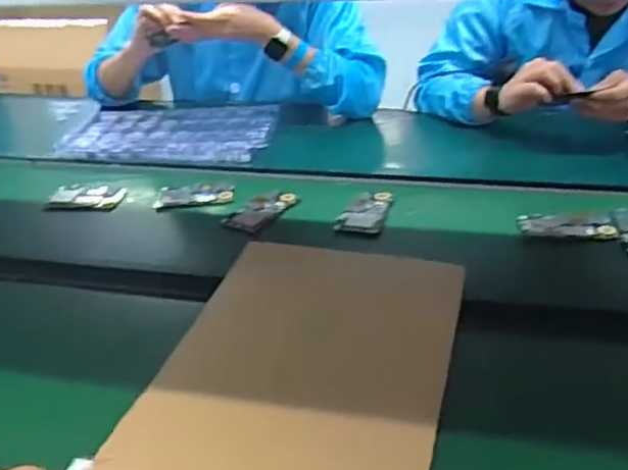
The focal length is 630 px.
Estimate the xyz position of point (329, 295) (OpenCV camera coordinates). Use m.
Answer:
(0.018, 0.070, 0.722)

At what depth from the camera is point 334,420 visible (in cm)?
59.8

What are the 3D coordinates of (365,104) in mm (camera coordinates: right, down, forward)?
(105, -268, 1305)

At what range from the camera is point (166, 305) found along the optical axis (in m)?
0.797

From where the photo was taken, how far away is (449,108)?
48.69 inches

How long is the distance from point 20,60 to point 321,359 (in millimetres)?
2240

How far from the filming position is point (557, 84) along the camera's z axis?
3.477 ft

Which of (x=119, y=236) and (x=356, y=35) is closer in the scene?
(x=119, y=236)

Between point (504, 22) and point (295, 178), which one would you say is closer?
point (295, 178)

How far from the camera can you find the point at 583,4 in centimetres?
113.8

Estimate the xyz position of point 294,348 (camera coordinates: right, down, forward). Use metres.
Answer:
(-0.021, 0.121, 0.663)

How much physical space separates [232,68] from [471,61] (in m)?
0.501

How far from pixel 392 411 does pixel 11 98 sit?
4.493ft

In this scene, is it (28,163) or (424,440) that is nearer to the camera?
(424,440)

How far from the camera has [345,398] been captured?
0.614 m

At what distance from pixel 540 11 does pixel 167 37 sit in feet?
2.271

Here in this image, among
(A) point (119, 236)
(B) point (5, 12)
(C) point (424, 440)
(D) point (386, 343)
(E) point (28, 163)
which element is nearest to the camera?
(C) point (424, 440)

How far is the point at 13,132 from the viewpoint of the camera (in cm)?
145.8

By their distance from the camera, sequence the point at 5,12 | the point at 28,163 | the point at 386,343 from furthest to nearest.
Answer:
the point at 5,12 > the point at 28,163 > the point at 386,343

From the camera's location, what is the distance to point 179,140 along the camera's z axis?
118.0 centimetres

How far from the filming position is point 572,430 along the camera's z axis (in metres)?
1.177

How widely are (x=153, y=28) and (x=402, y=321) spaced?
749mm

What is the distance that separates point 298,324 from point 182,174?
499mm
